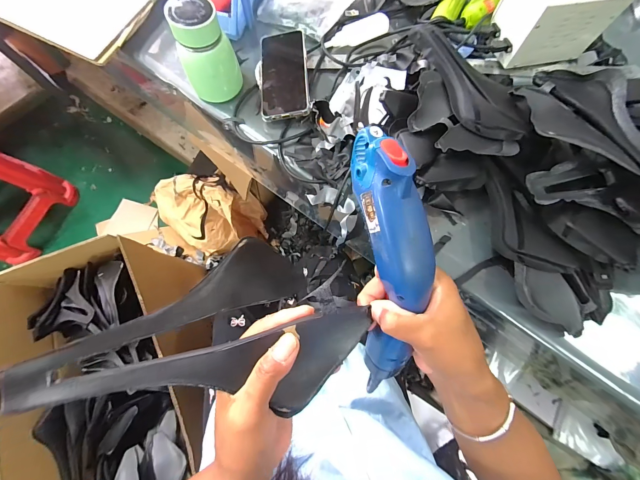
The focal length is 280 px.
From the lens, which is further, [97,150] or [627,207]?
[97,150]

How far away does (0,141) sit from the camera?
1.325 m

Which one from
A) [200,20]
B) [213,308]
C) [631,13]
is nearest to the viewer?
[213,308]

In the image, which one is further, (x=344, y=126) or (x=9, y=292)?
(x=9, y=292)

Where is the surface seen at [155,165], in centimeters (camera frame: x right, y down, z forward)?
(-96.5, -43.8, 164.2)

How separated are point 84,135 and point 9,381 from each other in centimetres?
175.5

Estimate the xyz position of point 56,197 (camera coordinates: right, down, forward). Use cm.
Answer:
(-117.8, -19.1, 124.9)

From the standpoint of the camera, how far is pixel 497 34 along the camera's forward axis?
47.4 cm

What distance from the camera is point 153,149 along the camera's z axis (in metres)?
1.667

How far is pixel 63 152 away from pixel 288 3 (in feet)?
5.108

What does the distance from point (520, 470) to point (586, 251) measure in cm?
27.7

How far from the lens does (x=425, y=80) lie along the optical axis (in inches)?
16.44

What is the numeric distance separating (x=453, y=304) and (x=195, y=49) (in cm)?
46.1

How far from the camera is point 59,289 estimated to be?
2.342 ft

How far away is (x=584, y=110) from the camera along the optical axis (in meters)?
0.397

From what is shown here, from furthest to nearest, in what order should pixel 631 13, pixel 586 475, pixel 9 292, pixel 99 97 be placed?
1. pixel 99 97
2. pixel 586 475
3. pixel 9 292
4. pixel 631 13

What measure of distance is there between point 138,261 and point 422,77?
0.711 metres

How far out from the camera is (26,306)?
28.70 inches

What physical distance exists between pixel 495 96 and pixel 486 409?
0.421 metres

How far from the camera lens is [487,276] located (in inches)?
16.70

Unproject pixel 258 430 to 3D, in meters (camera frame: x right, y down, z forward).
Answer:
(-0.039, 0.122, 0.178)

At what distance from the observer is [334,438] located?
0.368m

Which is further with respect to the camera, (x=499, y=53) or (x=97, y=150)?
(x=97, y=150)
